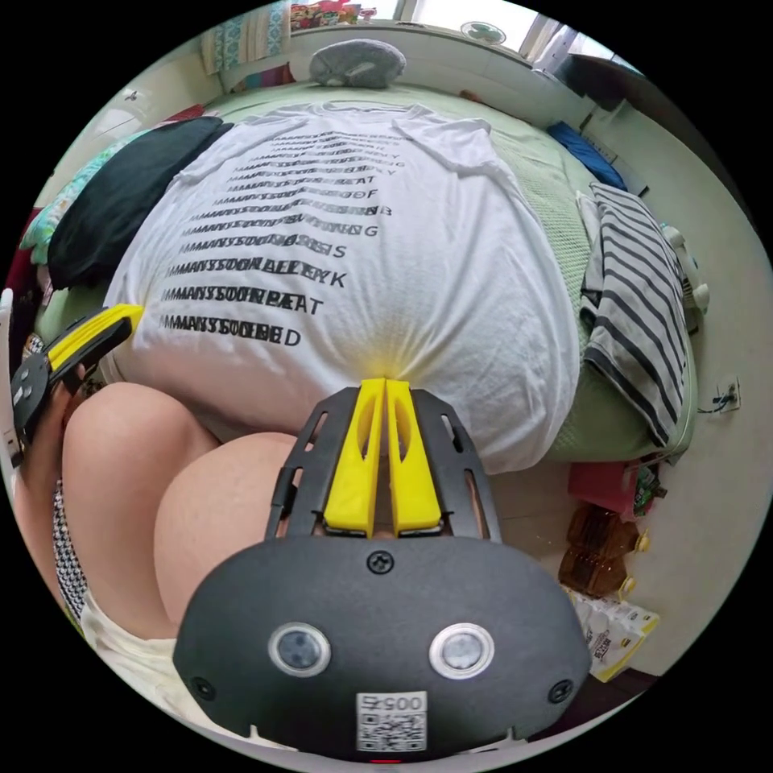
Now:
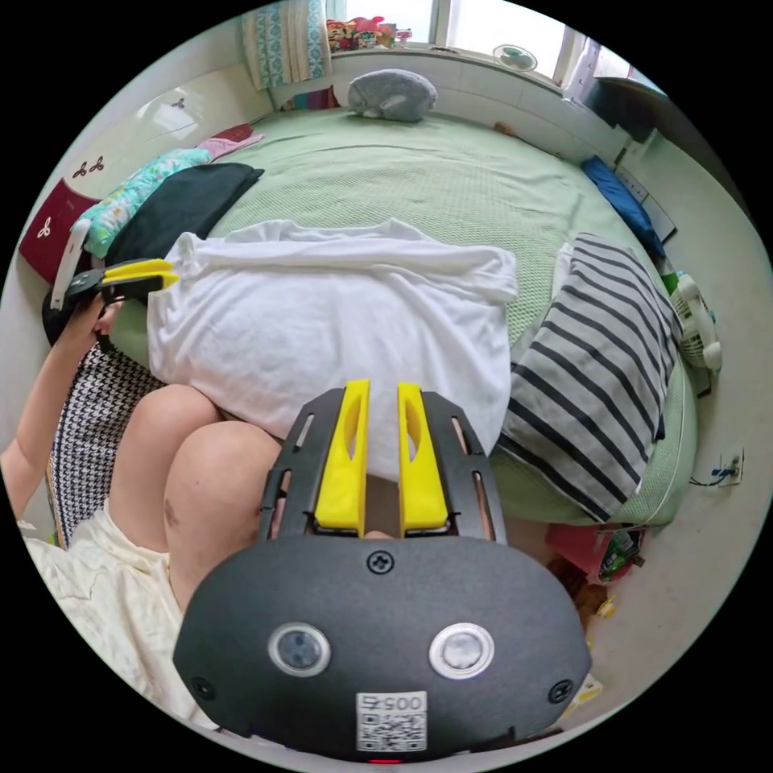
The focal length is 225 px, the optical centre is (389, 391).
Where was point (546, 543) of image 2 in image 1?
[569, 492]
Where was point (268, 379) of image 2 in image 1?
[302, 329]
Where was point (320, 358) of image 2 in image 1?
[392, 284]
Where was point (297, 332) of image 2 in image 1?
[342, 253]
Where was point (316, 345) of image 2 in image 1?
[381, 267]
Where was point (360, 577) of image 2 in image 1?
on the gripper
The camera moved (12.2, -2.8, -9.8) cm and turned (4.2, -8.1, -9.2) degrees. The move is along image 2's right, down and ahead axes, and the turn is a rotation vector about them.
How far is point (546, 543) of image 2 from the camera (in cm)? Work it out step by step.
In image 1: (569, 492)
Lens distortion: too large to triangulate
Depth: about 64.5 cm
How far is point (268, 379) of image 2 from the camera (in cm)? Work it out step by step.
In image 1: (302, 329)
Lens distortion: too large to triangulate
Depth: about 26.9 cm
